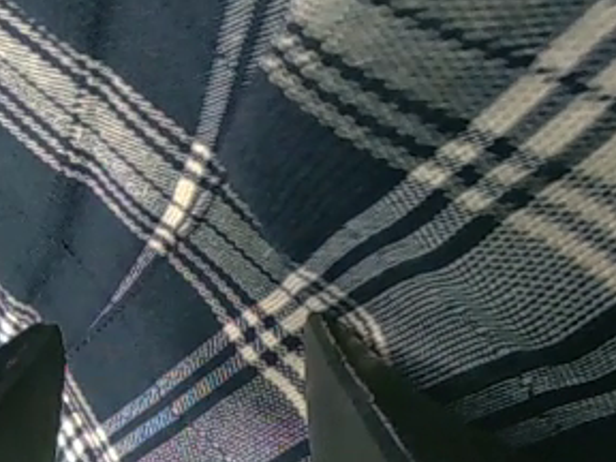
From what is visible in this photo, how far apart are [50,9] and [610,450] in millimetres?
108

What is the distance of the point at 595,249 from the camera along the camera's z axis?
9.0 cm

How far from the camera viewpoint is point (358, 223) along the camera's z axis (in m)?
0.108

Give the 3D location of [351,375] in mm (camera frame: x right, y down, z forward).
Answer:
(6, 19, 111)

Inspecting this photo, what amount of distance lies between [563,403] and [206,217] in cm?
6.0

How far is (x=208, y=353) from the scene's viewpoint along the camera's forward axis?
0.503 ft

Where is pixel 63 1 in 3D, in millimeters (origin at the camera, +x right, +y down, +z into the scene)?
(-40, -38, 134)

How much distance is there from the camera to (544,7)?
80 mm

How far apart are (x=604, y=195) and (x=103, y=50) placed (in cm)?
8.2

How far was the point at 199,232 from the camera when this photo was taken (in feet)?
0.449

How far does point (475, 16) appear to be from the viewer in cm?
8.3

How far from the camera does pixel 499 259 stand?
0.098 meters

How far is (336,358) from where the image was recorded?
4.62 inches

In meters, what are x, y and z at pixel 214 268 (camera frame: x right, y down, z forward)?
(-0.016, 0.006, 0.139)

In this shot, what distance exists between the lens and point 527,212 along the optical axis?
0.092 m

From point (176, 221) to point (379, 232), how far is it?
0.046m
